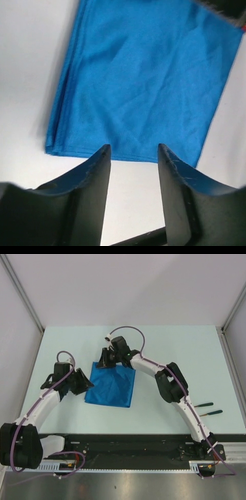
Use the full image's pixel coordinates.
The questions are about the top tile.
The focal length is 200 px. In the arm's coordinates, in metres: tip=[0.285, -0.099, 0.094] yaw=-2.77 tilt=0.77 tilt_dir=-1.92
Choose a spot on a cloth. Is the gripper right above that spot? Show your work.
Cloth: at (144, 82)
Where the gripper would land: (89, 116)
Error right in the image ≈ 0.072 m
Error up in the image ≈ 0.031 m
Image right, in the arm's axes = (cos(yaw), sin(yaw)) = (cos(-2.77), sin(-2.77)) = (-0.932, -0.363)
Image up, in the arm's axes = (-sin(yaw), cos(yaw)) = (0.363, -0.932)
Move = error right × image right + error up × image up = 0.072 × (-0.932, -0.363) + 0.031 × (0.363, -0.932) = (-0.056, -0.055) m
Goal = tip + move = (0.285, -0.099) + (-0.056, -0.055) = (0.229, -0.154) m
Distance to move = √((-0.056)² + (-0.055)²) = 0.078 m
Lined up (within 0.02 m)? 0.078 ≥ 0.02, so no
